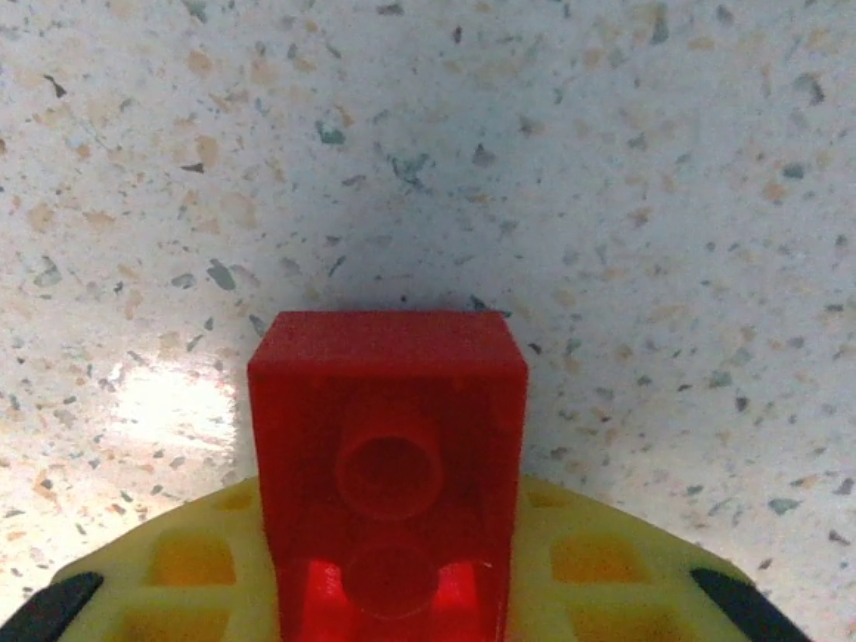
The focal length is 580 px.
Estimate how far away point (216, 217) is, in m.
0.084
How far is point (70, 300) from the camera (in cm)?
8.9
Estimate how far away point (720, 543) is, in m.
0.096
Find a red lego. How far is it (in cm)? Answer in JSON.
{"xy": [388, 413], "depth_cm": 6.5}
